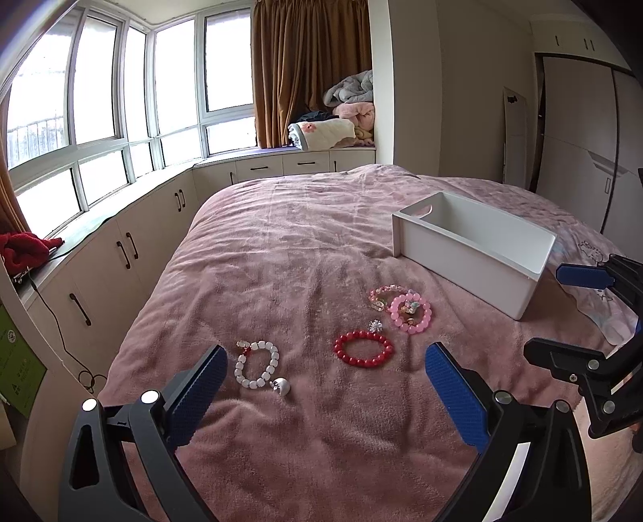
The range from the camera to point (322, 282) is 422 mm.
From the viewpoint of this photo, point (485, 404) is 63 mm away.
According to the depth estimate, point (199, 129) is 1873 mm from the camera.
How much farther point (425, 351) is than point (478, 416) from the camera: 240 mm.
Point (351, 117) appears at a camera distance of 1640 mm.
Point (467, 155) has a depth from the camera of 1617 mm.
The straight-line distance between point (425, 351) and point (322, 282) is 205 mm.
